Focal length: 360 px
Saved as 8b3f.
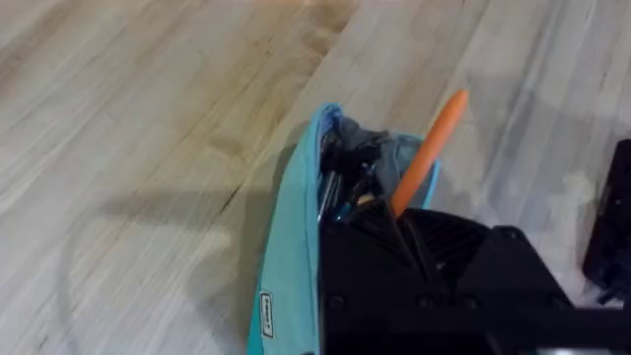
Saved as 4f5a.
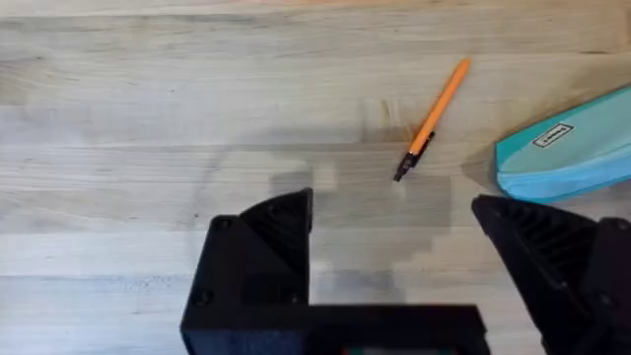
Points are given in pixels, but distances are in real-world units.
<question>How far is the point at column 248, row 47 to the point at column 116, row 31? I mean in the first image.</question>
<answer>They're about 12cm apart.</answer>
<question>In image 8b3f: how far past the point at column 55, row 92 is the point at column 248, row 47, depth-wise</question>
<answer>Estimated 6cm.</answer>
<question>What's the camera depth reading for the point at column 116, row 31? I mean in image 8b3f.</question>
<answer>The point at column 116, row 31 sits about 34cm away.</answer>
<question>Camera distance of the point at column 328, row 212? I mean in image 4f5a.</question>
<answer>38cm from the camera.</answer>
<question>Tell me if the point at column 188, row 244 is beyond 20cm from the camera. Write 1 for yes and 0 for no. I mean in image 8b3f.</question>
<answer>1</answer>
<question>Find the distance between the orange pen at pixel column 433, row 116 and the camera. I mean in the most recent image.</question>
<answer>Roughly 37cm.</answer>
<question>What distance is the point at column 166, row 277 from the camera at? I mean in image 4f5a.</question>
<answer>38cm from the camera.</answer>
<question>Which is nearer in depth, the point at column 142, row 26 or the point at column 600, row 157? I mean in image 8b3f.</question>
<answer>The nearer one is the point at column 142, row 26.</answer>
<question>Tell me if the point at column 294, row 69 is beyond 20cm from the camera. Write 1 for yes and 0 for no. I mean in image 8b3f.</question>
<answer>1</answer>
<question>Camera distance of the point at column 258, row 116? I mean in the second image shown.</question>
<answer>Estimated at 38cm.</answer>
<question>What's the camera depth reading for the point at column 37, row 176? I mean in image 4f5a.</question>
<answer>The depth is 38cm.</answer>
